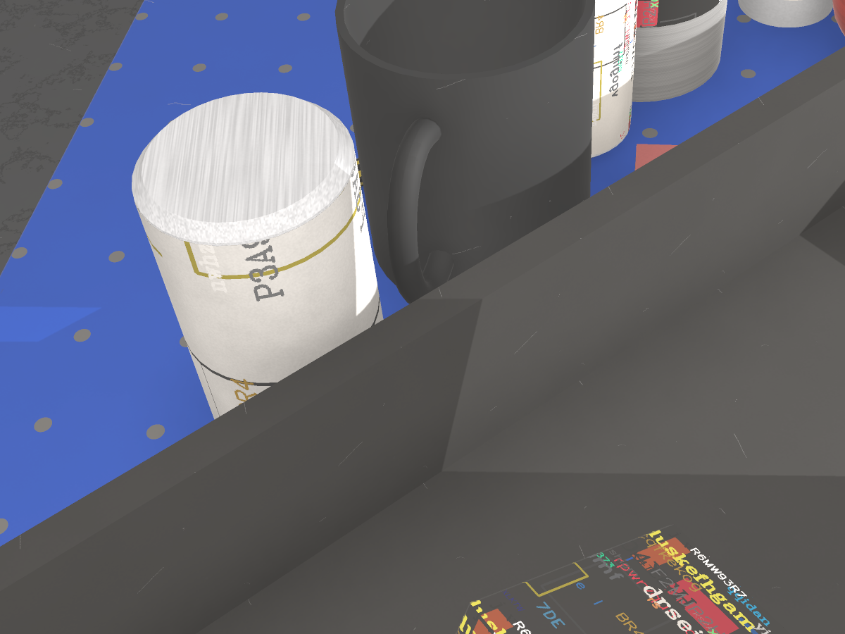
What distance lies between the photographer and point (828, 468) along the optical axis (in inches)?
15.24

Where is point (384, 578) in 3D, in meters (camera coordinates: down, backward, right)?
(0.085, -0.374, -0.012)

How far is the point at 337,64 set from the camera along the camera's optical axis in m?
0.570

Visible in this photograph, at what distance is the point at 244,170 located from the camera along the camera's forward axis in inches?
13.07

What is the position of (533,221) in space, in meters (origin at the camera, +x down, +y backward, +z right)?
(-0.035, -0.424, 0.041)

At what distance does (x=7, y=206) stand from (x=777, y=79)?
1.153m

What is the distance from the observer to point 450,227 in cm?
42.1

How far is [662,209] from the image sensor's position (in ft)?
1.271

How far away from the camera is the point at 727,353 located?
0.424 metres

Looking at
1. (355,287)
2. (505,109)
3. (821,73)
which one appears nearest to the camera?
(355,287)

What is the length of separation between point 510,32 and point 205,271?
0.615 ft

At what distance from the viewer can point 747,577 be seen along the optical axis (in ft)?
1.191

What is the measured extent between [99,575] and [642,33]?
32.4 centimetres

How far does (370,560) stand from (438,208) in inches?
4.95

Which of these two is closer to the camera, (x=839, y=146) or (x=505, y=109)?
(x=505, y=109)

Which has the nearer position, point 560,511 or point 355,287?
point 355,287

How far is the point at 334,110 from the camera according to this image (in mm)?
546
